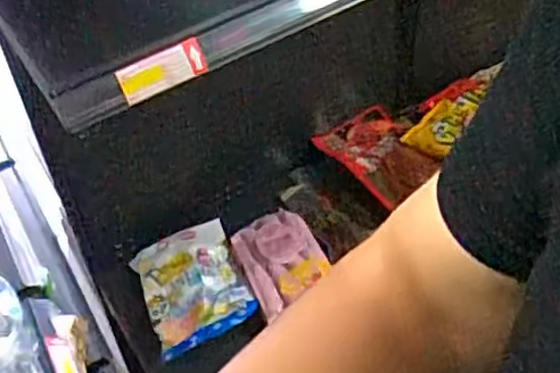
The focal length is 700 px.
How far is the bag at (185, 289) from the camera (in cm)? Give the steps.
Edge pixels: (169, 235), (217, 337)
True size ≈ 19.0 cm
Apparent size = sqrt((217 - 169)^2 + (337 - 235)^2) = 113 px
Depth = focal length * true size / apparent size = 700 * 19.0 / 113 = 117.7 cm
